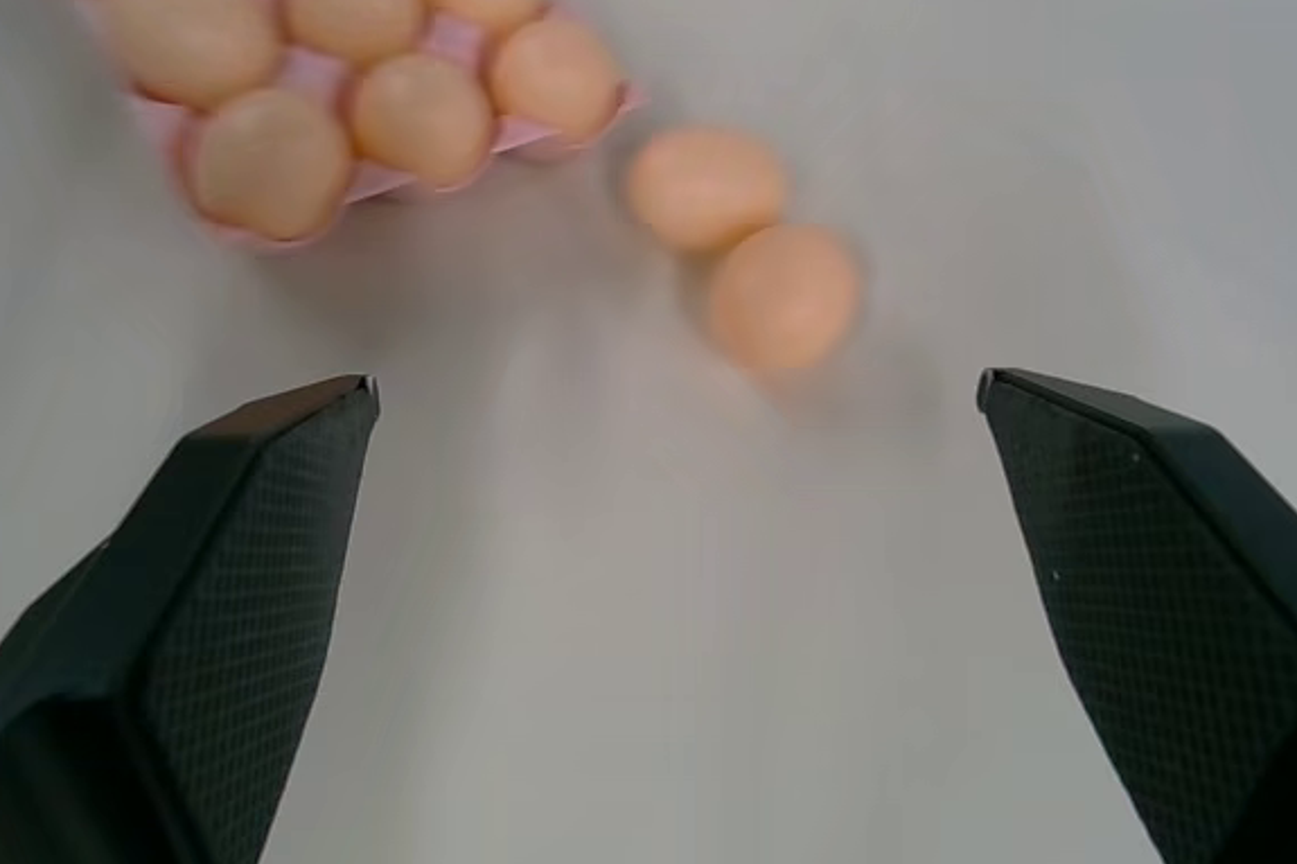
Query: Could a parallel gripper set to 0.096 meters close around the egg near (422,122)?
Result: Yes.
